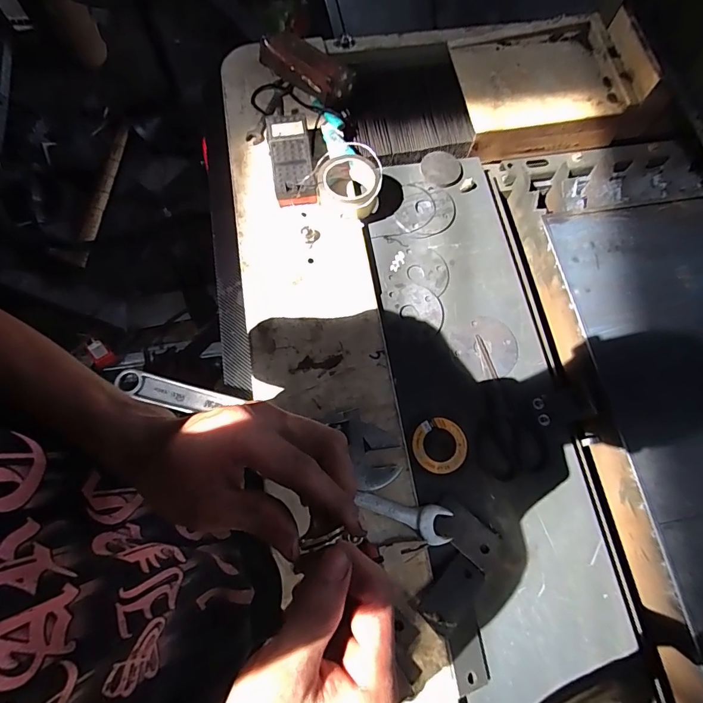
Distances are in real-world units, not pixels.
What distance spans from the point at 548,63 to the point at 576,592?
91.2 centimetres

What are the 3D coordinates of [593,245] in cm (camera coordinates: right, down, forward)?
(40.7, -17.8, 71.1)

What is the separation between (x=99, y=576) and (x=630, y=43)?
3.436ft

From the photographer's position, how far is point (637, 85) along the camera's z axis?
0.73m

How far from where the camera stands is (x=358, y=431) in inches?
23.52

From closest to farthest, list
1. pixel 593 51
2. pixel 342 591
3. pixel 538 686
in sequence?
pixel 342 591
pixel 538 686
pixel 593 51

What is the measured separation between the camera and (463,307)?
705 mm

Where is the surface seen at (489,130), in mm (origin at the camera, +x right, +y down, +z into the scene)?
(248, -398, 761)

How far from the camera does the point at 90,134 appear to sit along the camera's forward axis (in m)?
1.58

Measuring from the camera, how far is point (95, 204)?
1.54m

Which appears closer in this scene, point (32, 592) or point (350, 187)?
point (32, 592)

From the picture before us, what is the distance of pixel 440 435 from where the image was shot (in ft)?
2.08

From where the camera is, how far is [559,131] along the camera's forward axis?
2.561 ft

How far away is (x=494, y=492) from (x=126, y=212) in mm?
1581

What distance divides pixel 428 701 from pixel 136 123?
6.483 feet

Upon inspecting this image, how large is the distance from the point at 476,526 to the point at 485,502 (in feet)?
0.12

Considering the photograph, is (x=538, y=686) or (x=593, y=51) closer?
(x=538, y=686)

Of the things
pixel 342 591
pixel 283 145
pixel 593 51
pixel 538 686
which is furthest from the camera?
pixel 593 51

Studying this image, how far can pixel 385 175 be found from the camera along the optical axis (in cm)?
76.1

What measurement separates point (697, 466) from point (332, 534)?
640mm

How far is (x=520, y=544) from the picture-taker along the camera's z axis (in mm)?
596

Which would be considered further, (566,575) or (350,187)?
(350,187)

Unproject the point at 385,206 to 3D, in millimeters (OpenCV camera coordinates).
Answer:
(60, -256, 746)
